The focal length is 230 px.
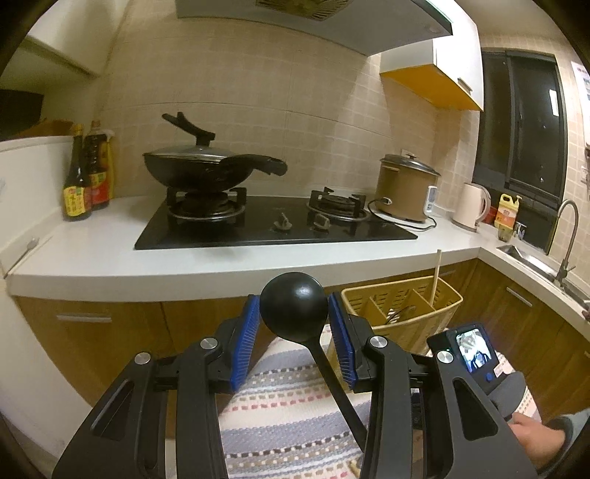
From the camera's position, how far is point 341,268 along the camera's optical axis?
0.411 meters

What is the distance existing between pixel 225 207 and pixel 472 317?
1040 mm

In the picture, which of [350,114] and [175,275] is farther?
[350,114]

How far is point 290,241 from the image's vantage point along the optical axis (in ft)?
1.494

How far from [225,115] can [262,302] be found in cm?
82.7

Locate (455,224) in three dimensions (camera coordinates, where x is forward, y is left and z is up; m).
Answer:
(0.975, -0.844, 0.104)

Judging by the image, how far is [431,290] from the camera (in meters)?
0.305

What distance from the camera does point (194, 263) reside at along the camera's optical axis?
0.335m

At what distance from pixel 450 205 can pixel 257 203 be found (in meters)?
1.140

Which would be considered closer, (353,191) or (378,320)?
(378,320)

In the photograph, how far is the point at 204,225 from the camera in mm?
476

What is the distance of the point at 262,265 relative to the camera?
1.183ft

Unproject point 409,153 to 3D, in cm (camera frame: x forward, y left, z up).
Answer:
(110.0, -65.3, 52.1)

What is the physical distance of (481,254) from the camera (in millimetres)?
679

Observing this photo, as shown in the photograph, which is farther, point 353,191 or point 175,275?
point 353,191

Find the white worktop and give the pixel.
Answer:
(92, 254)

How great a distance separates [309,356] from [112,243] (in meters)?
0.423

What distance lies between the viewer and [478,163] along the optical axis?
3.654 feet
